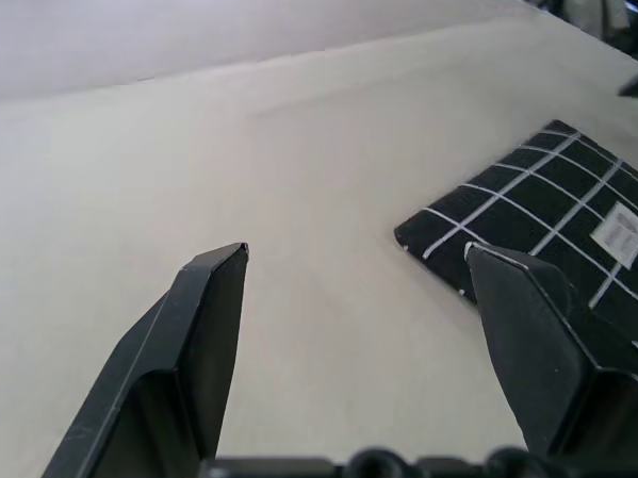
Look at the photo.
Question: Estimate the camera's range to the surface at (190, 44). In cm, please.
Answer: 25.4 centimetres

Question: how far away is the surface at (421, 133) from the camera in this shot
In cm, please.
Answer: 26.1 centimetres

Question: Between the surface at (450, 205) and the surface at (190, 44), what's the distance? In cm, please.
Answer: 18.3 centimetres

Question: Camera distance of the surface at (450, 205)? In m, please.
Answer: 0.216 metres

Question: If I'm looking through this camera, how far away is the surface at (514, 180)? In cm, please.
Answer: 25.0 centimetres

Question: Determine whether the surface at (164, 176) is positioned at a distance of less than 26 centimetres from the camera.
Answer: yes

